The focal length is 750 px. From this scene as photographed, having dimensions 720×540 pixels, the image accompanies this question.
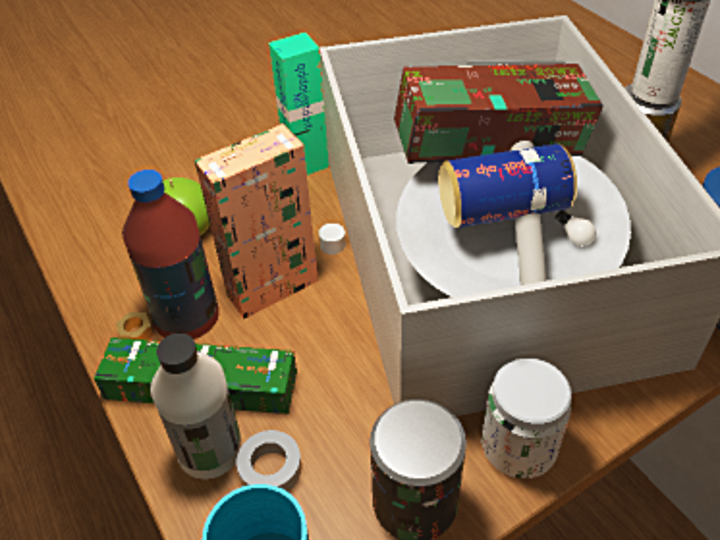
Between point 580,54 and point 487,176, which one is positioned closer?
point 487,176

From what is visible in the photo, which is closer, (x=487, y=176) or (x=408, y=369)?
(x=408, y=369)

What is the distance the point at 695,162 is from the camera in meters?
0.958

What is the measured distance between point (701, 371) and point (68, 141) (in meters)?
0.835

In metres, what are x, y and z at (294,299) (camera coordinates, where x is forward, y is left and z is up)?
(0.826, 0.072, -0.032)

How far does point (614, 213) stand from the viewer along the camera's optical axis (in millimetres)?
767

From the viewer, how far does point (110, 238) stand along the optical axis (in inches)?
35.39

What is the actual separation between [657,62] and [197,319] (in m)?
0.559

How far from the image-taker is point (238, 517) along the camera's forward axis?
61.3 cm

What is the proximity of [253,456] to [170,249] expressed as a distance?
0.664 ft

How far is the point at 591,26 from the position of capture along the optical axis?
1190 millimetres

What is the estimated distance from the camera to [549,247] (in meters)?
0.764

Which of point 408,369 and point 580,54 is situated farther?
point 580,54

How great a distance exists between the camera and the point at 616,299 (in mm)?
636

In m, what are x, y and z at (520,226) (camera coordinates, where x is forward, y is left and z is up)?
(0.729, -0.155, 0.042)

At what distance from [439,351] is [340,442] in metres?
0.142

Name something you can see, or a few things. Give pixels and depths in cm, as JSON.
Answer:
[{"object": "box", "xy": [302, 95], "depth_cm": 87.5}, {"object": "can", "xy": [668, 49], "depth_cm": 78.5}]

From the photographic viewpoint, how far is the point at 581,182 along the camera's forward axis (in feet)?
2.627
